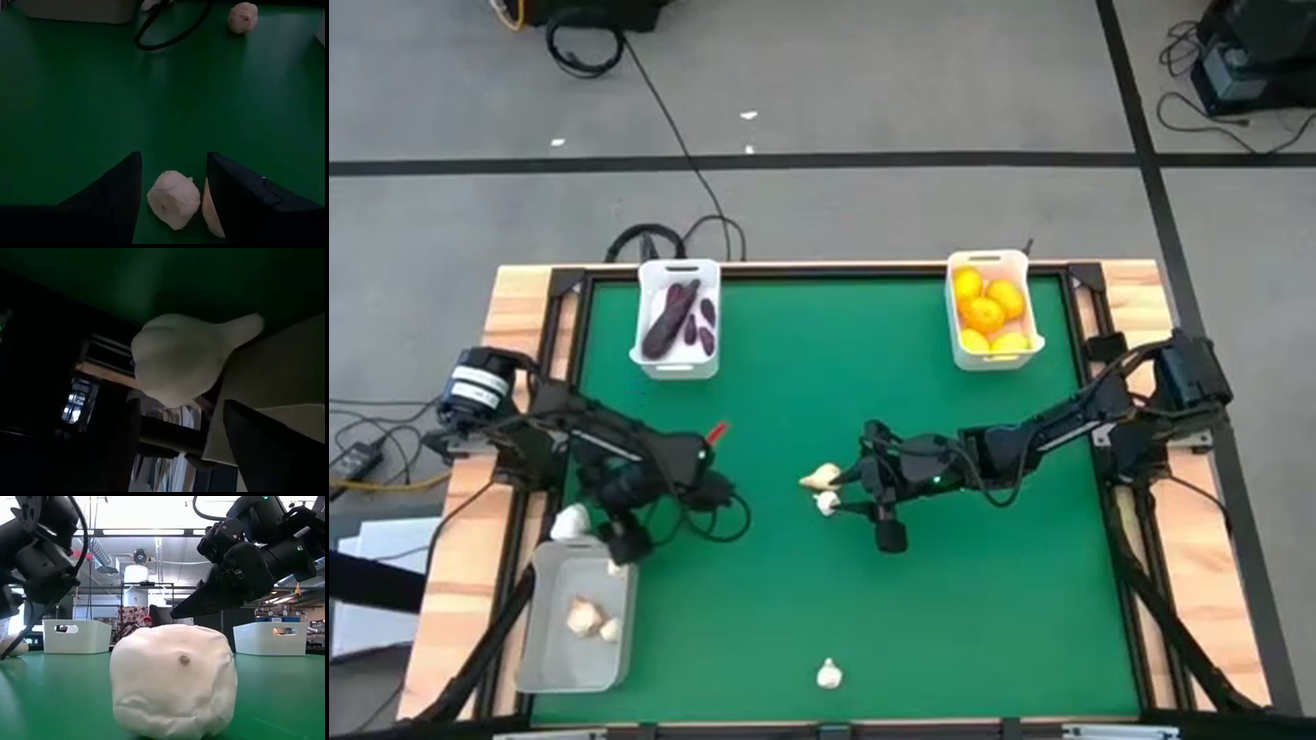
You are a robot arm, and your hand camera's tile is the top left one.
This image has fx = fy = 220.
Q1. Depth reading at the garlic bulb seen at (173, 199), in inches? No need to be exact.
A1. 5 in or so.

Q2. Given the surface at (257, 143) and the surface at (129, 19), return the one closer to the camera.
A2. the surface at (257, 143)

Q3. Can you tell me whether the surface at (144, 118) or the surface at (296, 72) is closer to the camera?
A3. It looks like the surface at (144, 118) is nearer.

